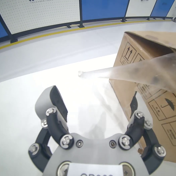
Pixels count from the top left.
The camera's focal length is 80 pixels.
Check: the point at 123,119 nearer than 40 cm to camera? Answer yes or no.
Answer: yes
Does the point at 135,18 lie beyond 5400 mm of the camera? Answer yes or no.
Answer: no
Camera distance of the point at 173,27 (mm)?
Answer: Close to 2465 mm.
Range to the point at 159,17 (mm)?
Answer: Depth: 2614 mm.
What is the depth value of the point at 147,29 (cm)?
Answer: 203.9 cm or so.
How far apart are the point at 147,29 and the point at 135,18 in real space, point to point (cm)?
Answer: Best guess: 68.8 cm.
